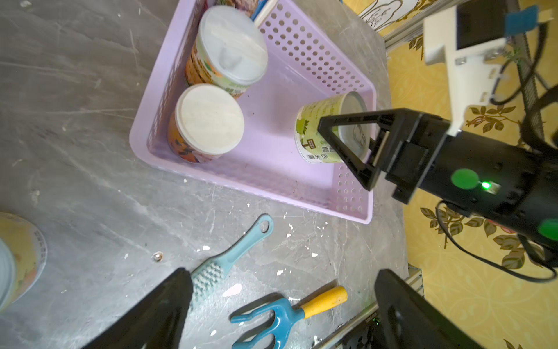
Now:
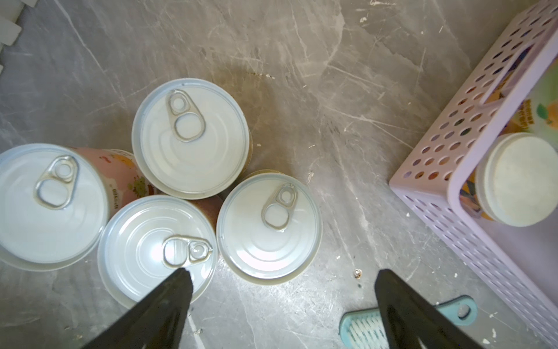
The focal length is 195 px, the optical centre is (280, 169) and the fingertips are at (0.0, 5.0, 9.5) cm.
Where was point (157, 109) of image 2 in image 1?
out of view
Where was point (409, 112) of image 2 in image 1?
[141, 92]
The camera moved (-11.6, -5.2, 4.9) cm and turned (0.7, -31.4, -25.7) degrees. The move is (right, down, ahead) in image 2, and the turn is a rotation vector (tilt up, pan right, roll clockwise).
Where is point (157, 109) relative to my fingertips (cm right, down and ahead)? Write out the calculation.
Match in image 1: out of view, so can't triangulate
Estimated depth ≈ 12.8 cm
Right of the camera ≈ -8.1 cm
Down from the camera ≈ -3.7 cm
From the fingertips = (right, down, depth) - fingertips = (-8.1, -3.7, 12.8) - (0.0, 5.0, 9.5) = (-8.1, -8.7, 3.3) cm
Between the fingers? no
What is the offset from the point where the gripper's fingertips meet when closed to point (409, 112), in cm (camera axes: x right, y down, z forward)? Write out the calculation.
Match in image 1: (141, 92)
Lens distortion: small
With the camera's turn undone = (141, 92) rotated by (-0.7, 31.4, 25.7) degrees = (300, 83)
Shift in x = 300 - 409 = -109 px
Pixels from centre = 300 - 280 = 20 px
Depth = (focal length × move right - pixels from centre × move ahead) / shift = (195 × (-11.6) - 20 × 4.9) / (-109) = (-2262 - 98) / (-109) = -2360 / (-109) = 21.7 cm
Right of the camera ≈ 14.4 cm
Down from the camera ≈ -6.0 cm
From the fingertips = (right, down, depth) - fingertips = (14.4, -6.0, 21.7) - (0.0, 5.0, 9.5) = (14.4, -11.0, 12.2) cm
Between the fingers? no
